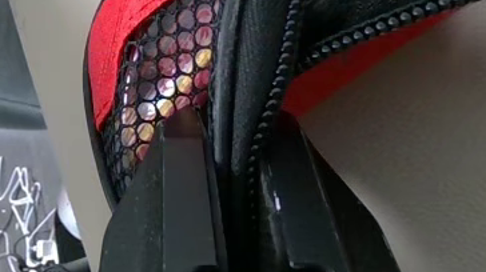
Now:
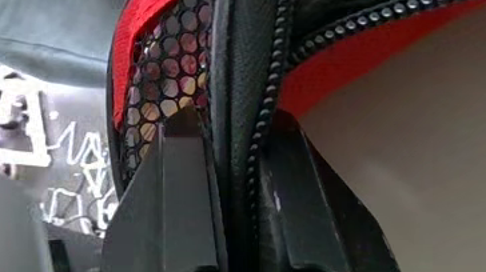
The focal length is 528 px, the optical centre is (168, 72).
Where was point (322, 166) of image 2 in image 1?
on the gripper
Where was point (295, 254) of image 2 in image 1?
on the gripper
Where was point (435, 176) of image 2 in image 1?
hidden
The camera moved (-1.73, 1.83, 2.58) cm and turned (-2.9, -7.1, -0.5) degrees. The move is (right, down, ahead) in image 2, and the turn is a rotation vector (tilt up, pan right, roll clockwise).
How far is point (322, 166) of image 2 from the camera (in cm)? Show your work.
Match in image 1: it moves with the camera, so can't triangulate
Estimated depth ~ 7.1 cm
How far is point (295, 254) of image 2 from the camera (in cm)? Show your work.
Match in image 1: it moves with the camera, so can't triangulate
Estimated depth ~ 6.1 cm
